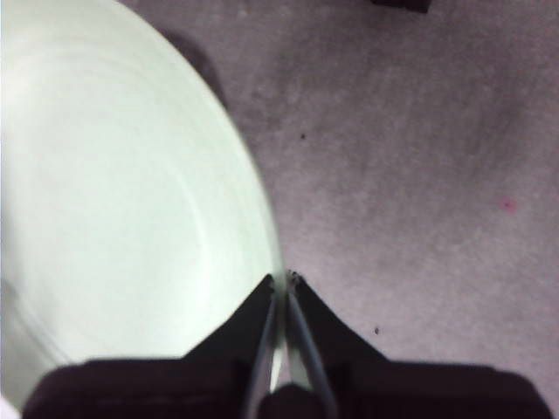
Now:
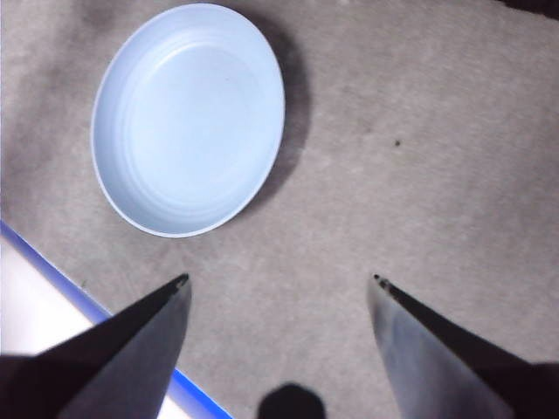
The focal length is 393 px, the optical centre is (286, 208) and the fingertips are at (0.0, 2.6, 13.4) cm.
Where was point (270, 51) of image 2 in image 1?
[187, 67]
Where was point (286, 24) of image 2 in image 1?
[197, 39]
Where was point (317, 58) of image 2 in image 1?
[228, 68]
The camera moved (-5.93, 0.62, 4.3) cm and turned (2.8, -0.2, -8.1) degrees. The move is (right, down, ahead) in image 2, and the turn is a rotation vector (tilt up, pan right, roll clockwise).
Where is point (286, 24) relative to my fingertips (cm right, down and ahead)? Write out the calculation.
In image 1: (197, 39)
Lens distortion: small
Corrected for the turn = (197, 39) rotated by (-2.8, 0.2, 8.1) degrees = (223, 51)
Disparity in x = 223 - 286 = -63 px
Pixels from centre = 223 - 286 = -63 px
Depth = (focal length * move right - pixels from centre * move ahead) / disparity = (393 * (-5.93) - (-63) * 4.3) / (-63) = (-2330.49 - (-270.9)) / (-63) = -2059.59 / (-63) = 32.7 cm
Right of the camera = (x - centre x) * depth / focal length = (286 - 286) * 32.7 / 393 = 0.0 cm
Down from the camera = (y - centre y) * depth / focal length = (24 - 208) * 32.7 / 393 = -15.3 cm
From the fingertips = (right, down, depth) - fingertips = (0.0, -15.3, 32.7) - (0.0, 2.6, 13.4) = (0.0, -17.9, 19.3) cm
Would the fingertips close on that exact spot? no
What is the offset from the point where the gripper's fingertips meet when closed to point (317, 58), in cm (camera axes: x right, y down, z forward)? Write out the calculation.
In image 1: (228, 68)
Lens distortion: small
Corrected for the turn = (228, 68) rotated by (-2.8, 0.2, 8.1) degrees = (249, 83)
Disparity in x = 249 - 317 = -68 px
Pixels from centre = 249 - 286 = -37 px
Depth = (focal length * move right - pixels from centre * move ahead) / disparity = (393 * (-5.93) - (-37) * 4.3) / (-68) = (-2330.49 - (-159.1)) / (-68) = -2171.39 / (-68) = 31.9 cm
Right of the camera = (x - centre x) * depth / focal length = (317 - 286) * 31.9 / 393 = 2.5 cm
Down from the camera = (y - centre y) * depth / focal length = (58 - 208) * 31.9 / 393 = -12.2 cm
From the fingertips = (right, down, depth) - fingertips = (2.5, -12.2, 31.9) - (0.0, 2.6, 13.4) = (2.5, -14.8, 18.5) cm
Would the fingertips close on that exact spot? no
